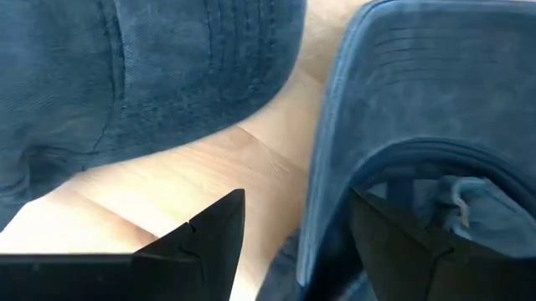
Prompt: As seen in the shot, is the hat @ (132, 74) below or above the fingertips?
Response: Above

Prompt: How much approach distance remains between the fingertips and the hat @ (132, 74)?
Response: Roughly 25 millimeters

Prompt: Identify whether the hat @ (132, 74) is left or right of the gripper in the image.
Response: Left

